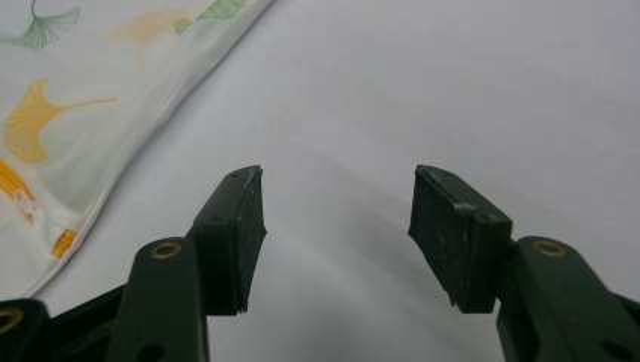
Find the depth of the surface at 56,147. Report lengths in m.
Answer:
Roughly 0.176 metres
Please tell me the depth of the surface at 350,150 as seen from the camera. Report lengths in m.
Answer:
Roughly 0.154 metres
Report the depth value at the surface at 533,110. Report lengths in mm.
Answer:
Roughly 147 millimetres
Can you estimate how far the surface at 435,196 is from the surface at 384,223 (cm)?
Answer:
Roughly 5.3 centimetres
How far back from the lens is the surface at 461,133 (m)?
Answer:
Roughly 0.148 metres
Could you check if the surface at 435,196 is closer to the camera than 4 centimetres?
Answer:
No
